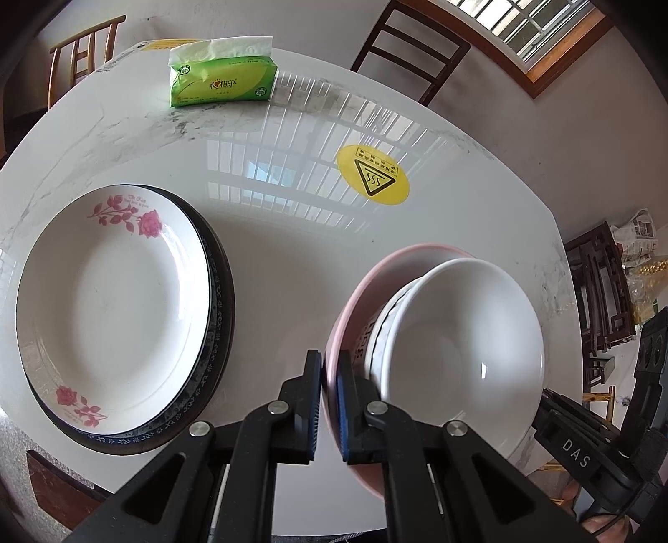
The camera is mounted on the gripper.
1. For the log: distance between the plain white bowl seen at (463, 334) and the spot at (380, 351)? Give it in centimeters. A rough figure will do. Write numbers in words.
Nine centimetres.
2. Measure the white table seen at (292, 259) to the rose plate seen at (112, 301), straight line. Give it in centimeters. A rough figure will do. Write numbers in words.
Fifteen centimetres.
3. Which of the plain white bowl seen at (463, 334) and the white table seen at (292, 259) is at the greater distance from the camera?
The white table.
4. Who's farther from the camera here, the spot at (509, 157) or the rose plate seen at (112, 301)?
The spot at (509, 157).
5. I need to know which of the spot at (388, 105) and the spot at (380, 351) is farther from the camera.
The spot at (388, 105).
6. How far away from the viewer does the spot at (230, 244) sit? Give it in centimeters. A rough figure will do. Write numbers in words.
Twenty centimetres.
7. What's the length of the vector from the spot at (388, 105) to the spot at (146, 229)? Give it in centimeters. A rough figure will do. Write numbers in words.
Forty-four centimetres.
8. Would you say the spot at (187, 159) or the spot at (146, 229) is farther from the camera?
The spot at (187, 159).
